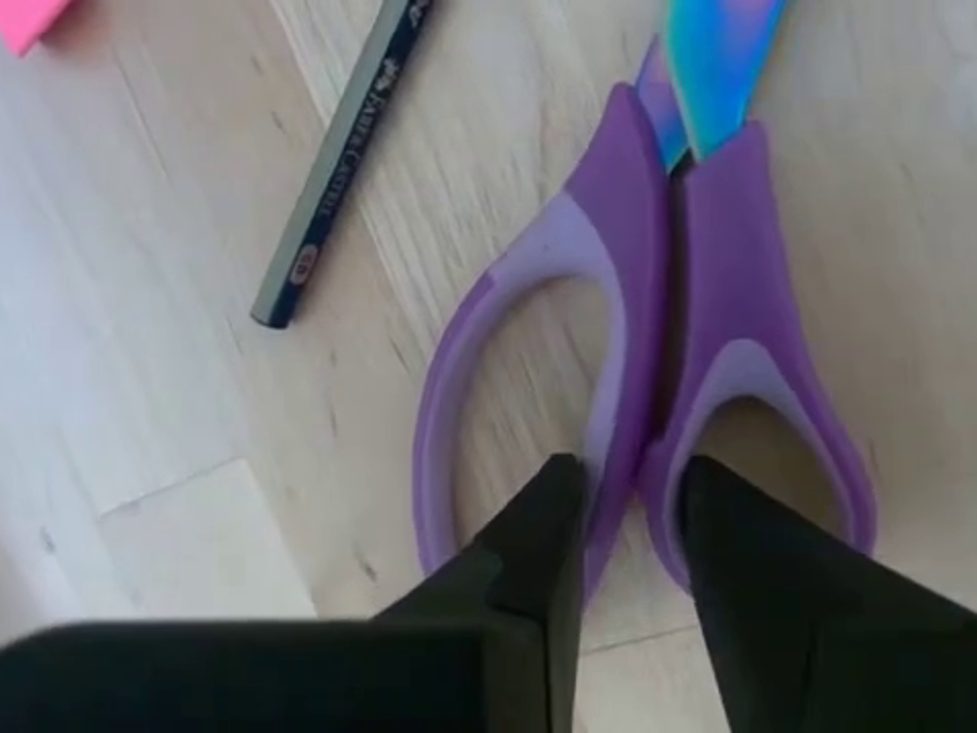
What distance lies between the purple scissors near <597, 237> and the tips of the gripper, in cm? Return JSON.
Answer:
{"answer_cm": 4.2}
